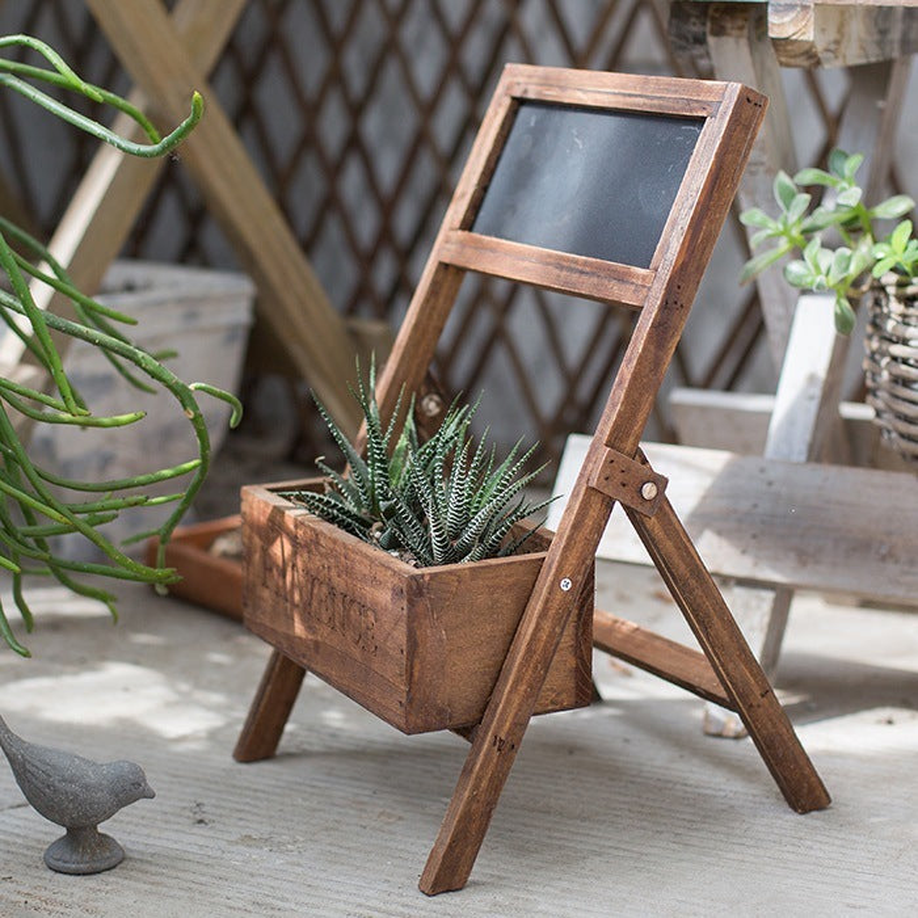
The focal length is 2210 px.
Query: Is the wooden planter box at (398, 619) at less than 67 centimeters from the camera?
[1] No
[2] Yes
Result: [1]
